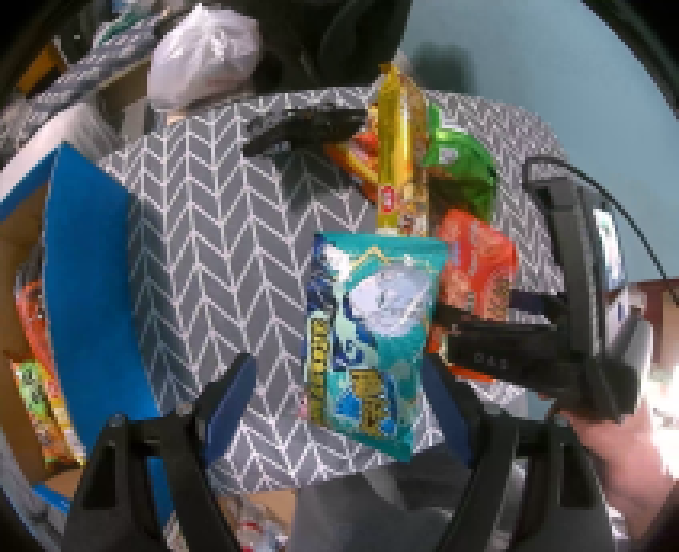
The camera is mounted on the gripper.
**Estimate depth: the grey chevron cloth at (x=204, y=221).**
Around 19.9 centimeters

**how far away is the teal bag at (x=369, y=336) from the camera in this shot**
Around 16.2 centimeters

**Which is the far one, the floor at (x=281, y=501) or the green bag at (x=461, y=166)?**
The floor

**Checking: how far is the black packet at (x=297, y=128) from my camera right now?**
Around 15.2 centimeters

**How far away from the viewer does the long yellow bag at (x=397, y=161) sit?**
Around 16.2 centimeters

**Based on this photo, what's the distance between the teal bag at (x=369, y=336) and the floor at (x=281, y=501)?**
Around 110.8 centimeters

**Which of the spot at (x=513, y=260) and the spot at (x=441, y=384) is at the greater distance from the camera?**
The spot at (x=513, y=260)

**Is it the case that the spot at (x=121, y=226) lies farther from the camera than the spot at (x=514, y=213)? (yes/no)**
No

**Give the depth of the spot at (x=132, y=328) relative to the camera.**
Around 17.6 centimeters

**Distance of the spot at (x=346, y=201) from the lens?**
Around 21.9 centimeters

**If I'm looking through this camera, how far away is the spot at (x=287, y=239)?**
Around 20.9 centimeters

